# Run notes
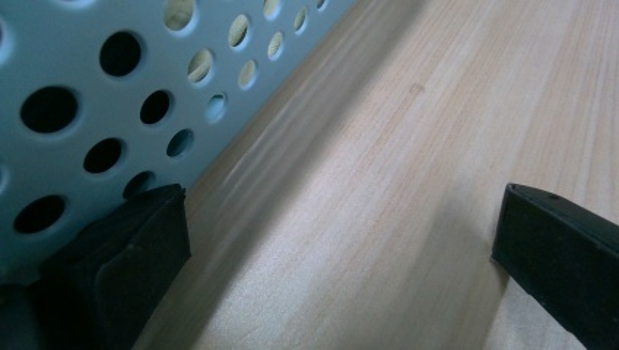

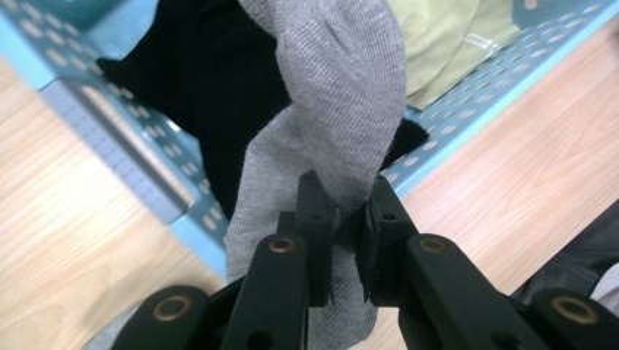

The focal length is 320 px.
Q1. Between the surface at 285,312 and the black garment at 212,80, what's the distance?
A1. 18.7 centimetres.

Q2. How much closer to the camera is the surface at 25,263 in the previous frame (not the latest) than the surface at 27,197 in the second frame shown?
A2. 15.4 centimetres.

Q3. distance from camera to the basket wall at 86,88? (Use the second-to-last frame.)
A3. 5.0 centimetres.

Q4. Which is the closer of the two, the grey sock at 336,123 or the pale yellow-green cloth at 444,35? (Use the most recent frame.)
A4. The grey sock.

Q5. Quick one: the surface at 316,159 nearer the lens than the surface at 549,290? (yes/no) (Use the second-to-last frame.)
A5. No.

